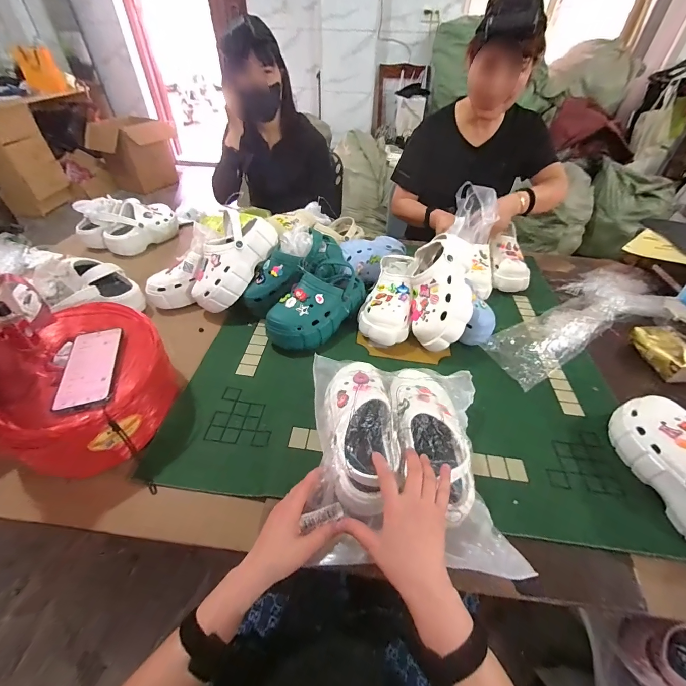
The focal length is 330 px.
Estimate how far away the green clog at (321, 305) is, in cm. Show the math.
Edges: (350, 265), (274, 346)
Physical span parallel to the image plane ≈ 25.3 cm
Apparent span = √((350 − 274)² + (346 − 265)²) = 111 px
Depth = focal length × physical span ÷ apparent span = 330 × 25.3 ÷ 111 = 75.2 cm
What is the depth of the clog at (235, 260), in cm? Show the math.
Edges: (258, 216), (206, 311)
Physical span parallel to the image plane ≈ 25.9 cm
Apparent span = √((258 − 206)² + (311 − 216)²) = 108 px
Depth = focal length × physical span ÷ apparent span = 330 × 25.9 ÷ 108 = 79.1 cm
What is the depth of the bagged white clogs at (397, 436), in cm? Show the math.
Edges: (311, 564), (530, 564)
Physical span parallel to the image plane ≈ 33.7 cm
Apparent span = 530 − 311 = 219 px
Depth = focal length × physical span ÷ apparent span = 330 × 33.7 ÷ 219 = 50.8 cm
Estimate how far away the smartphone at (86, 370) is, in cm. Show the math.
Edges: (120, 329), (52, 410)
Physical span parallel to the image plane ≈ 16.4 cm
Apparent span = √((120 − 52)² + (410 − 329)²) = 106 px
Depth = focal length × physical span ÷ apparent span = 330 × 16.4 ÷ 106 = 51.1 cm
